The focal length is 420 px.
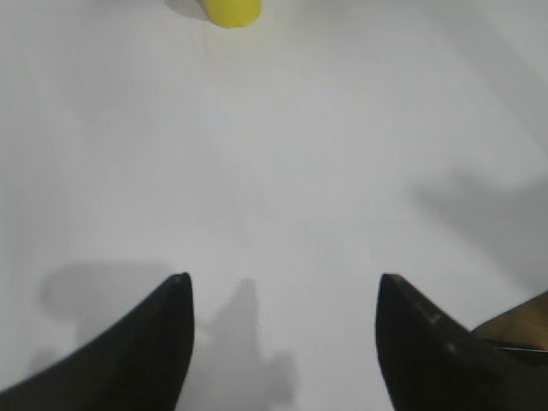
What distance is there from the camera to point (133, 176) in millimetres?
304

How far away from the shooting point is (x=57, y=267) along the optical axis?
0.907 feet

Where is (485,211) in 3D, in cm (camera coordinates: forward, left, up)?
(28.2, -14.0, -1.4)

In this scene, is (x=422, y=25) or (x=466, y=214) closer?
(x=466, y=214)

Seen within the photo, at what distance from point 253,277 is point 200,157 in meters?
0.098

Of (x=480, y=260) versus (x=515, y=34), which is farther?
(x=515, y=34)

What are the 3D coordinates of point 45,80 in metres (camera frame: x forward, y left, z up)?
(0.347, 0.186, 0.091)

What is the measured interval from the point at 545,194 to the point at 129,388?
0.298 meters

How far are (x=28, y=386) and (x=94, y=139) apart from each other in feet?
0.915

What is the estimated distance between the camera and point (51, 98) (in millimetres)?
338

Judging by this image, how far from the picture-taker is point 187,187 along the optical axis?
29.8 cm

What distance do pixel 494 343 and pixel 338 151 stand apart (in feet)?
0.508

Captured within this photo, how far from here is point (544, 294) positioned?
0.256 meters

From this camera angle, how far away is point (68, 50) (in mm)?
360

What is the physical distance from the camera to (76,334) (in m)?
0.257

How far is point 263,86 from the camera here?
33.6 cm
